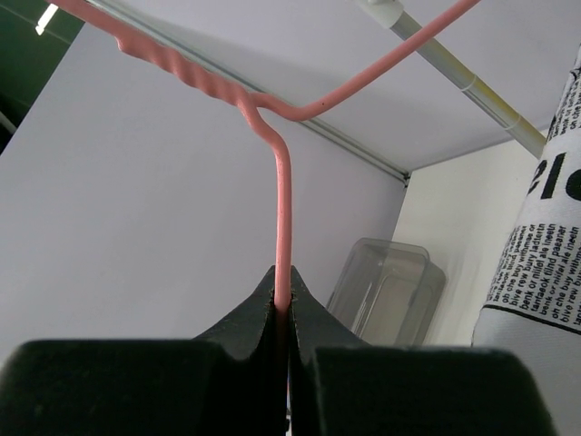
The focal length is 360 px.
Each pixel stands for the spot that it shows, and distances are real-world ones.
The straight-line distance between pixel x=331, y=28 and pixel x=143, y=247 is 61.7 centimetres.
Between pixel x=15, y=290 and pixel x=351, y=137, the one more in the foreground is pixel x=15, y=290.
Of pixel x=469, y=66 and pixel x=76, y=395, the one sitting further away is pixel x=469, y=66.
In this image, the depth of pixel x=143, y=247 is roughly 82.3 centimetres.
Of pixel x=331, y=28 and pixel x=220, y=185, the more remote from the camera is pixel x=220, y=185.
